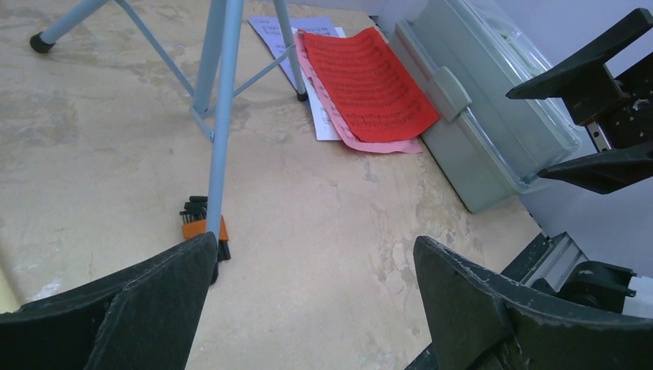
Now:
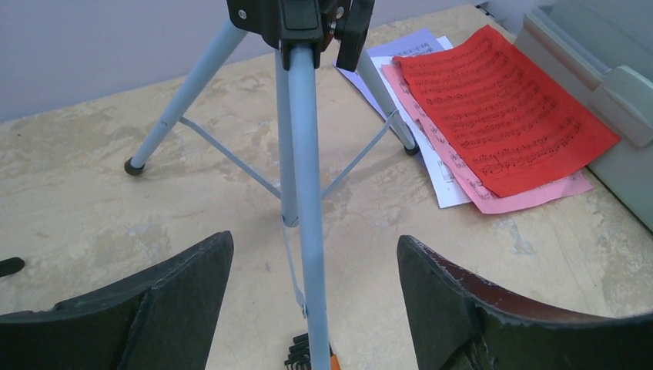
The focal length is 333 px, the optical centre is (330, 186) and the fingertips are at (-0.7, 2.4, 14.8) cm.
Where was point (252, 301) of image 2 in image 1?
[154, 172]
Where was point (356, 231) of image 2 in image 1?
[250, 142]
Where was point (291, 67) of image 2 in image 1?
out of view
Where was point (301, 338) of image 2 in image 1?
[198, 198]
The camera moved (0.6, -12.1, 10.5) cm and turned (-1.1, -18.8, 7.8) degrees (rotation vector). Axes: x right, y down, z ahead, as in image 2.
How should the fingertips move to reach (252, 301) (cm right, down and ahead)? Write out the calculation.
Same point in image 1: (154, 172)
Lens distortion: small
With the camera's turn undone = (154, 172) rotated by (1.1, 18.8, -7.8) degrees = (276, 182)
Parallax in y = 182 - 301 = -119 px
Pixels from centre = 182 - 186 = -4 px
Depth = (focal length · move down - pixels from centre · move ahead) / parallax = (333 · (-12.1) - (-4) · 10.5) / (-119) = (-4029.3 - (-42)) / (-119) = -3987.3 / (-119) = 33.5 cm
Right of the camera = (x - centre x) · depth / focal length = (252 - 330) · 33.5 / 333 = -7.8 cm
Down from the camera = (y - centre y) · depth / focal length = (301 - 186) · 33.5 / 333 = 11.6 cm
Offset = (right, down, depth) - fingertips = (-7.8, 11.6, 33.5) - (-0.7, 2.4, 14.8) = (-7.1, 9.2, 18.7) cm
Between the fingers? no
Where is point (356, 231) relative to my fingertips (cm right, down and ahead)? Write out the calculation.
Same point in image 1: (250, 142)
Lens distortion: small
With the camera's turn undone = (250, 142) rotated by (1.1, 18.8, -7.8) degrees = (355, 140)
Parallax in y = 140 - 231 = -91 px
Pixels from centre = 140 - 186 = -46 px
Depth = (focal length · move down - pixels from centre · move ahead) / parallax = (333 · (-12.1) - (-46) · 10.5) / (-91) = (-4029.3 - (-483)) / (-91) = -3546.3 / (-91) = 39.0 cm
Right of the camera = (x - centre x) · depth / focal length = (356 - 330) · 39.0 / 333 = 3.0 cm
Down from the camera = (y - centre y) · depth / focal length = (231 - 186) · 39.0 / 333 = 5.3 cm
Offset = (right, down, depth) - fingertips = (3.0, 5.3, 39.0) - (-0.7, 2.4, 14.8) = (3.7, 2.9, 24.2) cm
Between the fingers? no
